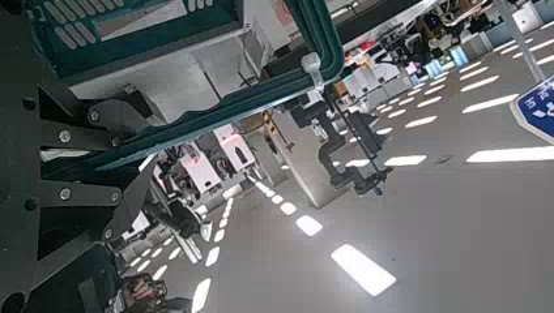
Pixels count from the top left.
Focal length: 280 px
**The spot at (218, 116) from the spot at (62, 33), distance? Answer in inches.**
11.5 in.

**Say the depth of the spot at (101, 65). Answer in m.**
0.353 m.

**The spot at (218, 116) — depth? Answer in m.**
0.167 m.

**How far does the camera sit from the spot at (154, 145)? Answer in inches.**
6.1 in.

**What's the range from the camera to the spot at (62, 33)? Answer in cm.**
32.4 cm.

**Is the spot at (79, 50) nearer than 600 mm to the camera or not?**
Yes.

